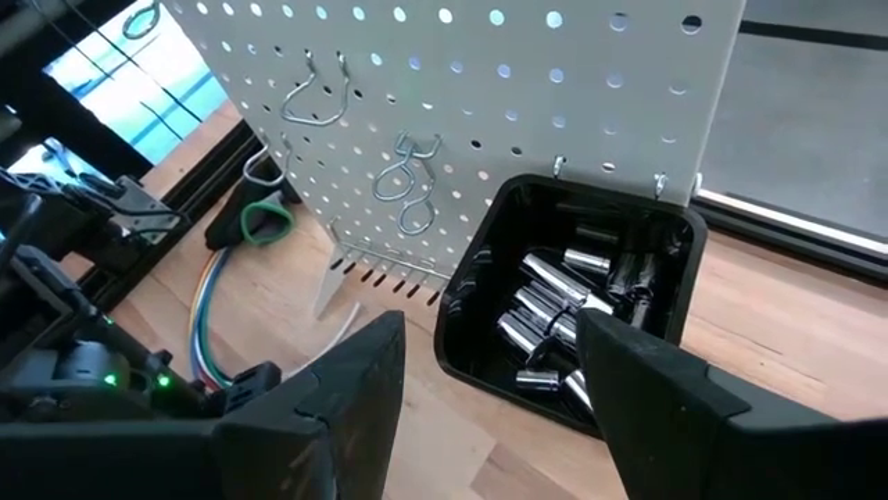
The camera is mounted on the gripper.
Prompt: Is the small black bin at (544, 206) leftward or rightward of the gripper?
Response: right

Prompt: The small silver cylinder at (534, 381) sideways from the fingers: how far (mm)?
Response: Roughly 30 millimetres right for the small silver cylinder at (534, 381).

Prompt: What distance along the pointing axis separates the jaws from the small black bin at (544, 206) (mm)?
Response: Approximately 151 millimetres.

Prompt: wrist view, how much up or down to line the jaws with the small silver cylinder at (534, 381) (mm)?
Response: Around 83 millimetres down, I think.

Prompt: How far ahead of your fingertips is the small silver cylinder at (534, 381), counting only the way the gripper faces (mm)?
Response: Roughly 90 millimetres ahead of the tips.

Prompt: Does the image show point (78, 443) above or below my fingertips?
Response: Point (78, 443) appears below the fingertips in the image.

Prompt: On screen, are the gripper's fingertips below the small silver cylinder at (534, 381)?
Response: No.

